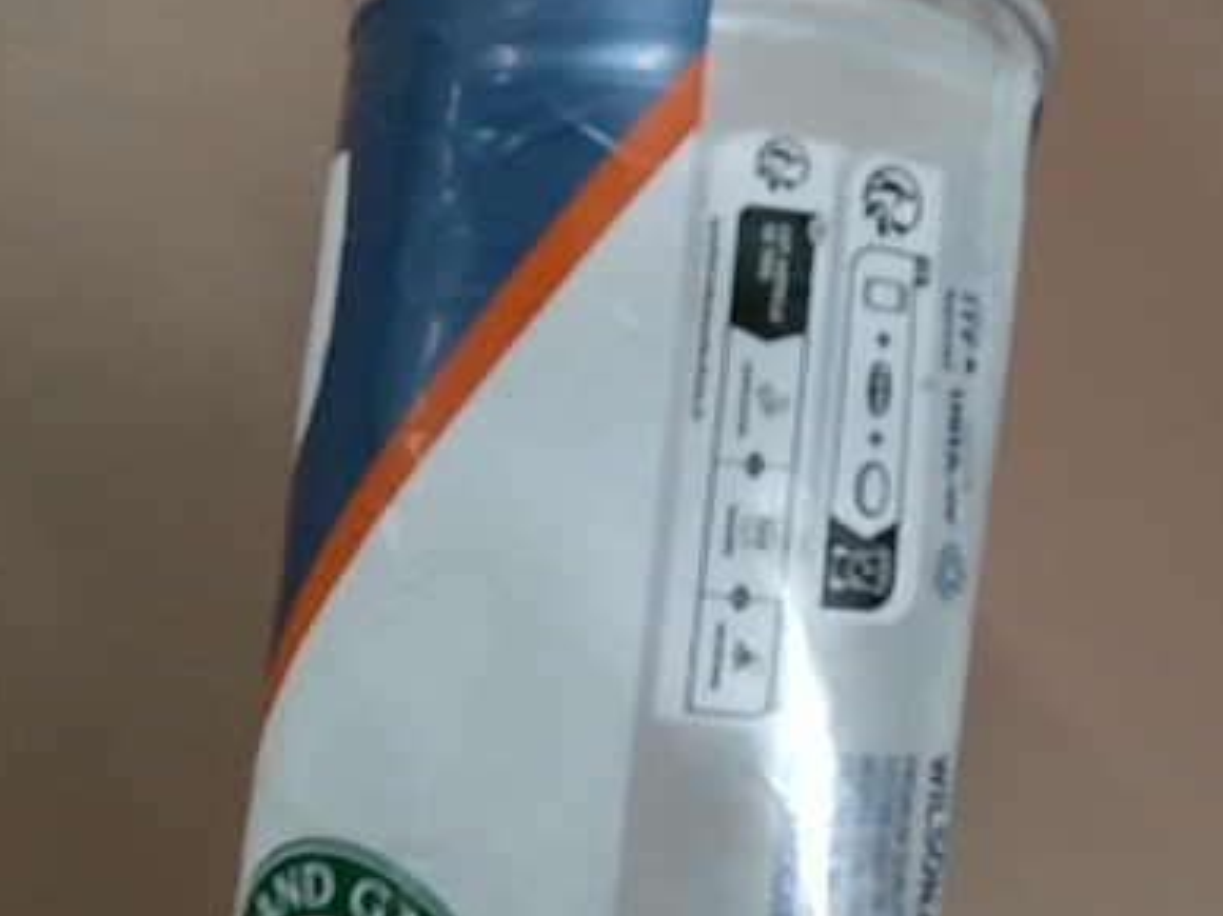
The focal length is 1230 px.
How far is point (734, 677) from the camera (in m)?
0.10
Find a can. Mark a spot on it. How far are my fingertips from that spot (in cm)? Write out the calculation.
Where the fingertips would meet: pixel (616, 873), depth ≈ 16.4 cm
Can: pixel (586, 911), depth ≈ 9.7 cm
Ahead = object depth - fingertip depth = 9.7 - 16.4 = -6.7 cm
Right of the fingertips ≈ 0.2 cm
Down from the fingertips ≈ -2.1 cm
Total distance = sqrt(ahead^2 + right^2 + down^2) = sqrt((-6.7)^2 + 0.2^2 + (-2.1)^2) = 7.0 cm
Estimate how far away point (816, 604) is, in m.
0.10
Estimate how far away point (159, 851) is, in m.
0.24
